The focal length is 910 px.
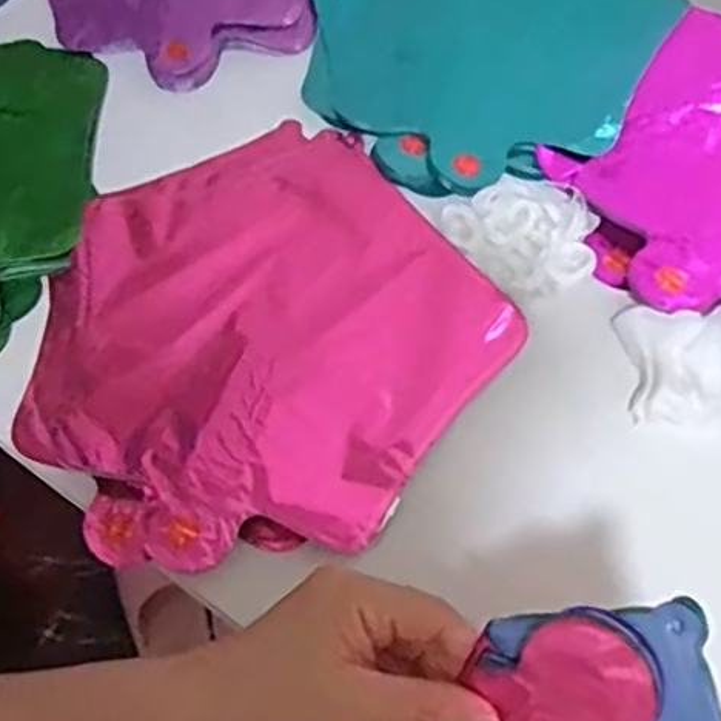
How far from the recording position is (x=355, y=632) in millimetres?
335

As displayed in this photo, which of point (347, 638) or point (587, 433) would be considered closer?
point (347, 638)

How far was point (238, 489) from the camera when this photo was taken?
0.424 m

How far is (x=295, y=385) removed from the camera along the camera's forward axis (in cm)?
45.7

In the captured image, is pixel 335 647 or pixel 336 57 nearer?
pixel 335 647

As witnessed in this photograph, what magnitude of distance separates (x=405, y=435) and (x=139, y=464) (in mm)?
131

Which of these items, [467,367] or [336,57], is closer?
[467,367]

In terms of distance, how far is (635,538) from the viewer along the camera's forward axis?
0.442 m

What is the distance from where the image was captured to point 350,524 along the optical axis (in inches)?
16.88

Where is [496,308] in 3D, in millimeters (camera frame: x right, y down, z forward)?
(70, -27, 498)

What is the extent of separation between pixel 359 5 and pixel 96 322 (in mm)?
290

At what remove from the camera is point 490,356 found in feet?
1.585

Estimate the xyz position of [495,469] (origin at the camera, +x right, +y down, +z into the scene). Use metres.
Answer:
(0.064, 0.053, 0.453)

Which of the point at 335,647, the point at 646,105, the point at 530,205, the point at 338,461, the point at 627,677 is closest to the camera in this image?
the point at 627,677

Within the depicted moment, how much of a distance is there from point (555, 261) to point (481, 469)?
12.9 cm

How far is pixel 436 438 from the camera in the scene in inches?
18.04

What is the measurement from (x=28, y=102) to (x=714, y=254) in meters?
0.418

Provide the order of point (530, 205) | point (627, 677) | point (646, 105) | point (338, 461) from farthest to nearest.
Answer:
point (646, 105) → point (530, 205) → point (338, 461) → point (627, 677)

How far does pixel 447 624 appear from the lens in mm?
347

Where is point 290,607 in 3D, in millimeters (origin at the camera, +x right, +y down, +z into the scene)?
(-27, 94, 345)

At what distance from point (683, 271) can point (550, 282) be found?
6.8 cm

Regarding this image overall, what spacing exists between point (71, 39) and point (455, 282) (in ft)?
1.061

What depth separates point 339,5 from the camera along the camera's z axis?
612mm
